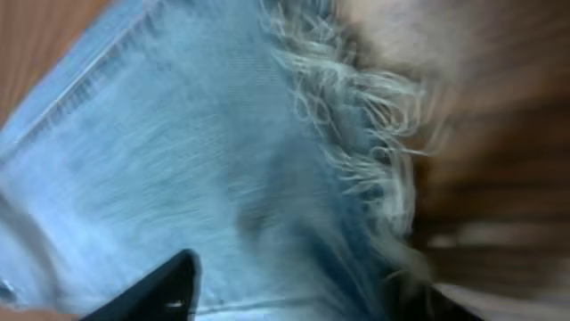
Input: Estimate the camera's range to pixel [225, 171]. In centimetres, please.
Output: 10.7
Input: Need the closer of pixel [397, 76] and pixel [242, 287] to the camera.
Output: pixel [397, 76]
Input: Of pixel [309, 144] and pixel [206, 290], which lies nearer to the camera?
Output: pixel [309, 144]
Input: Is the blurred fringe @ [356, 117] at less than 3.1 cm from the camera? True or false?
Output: False.
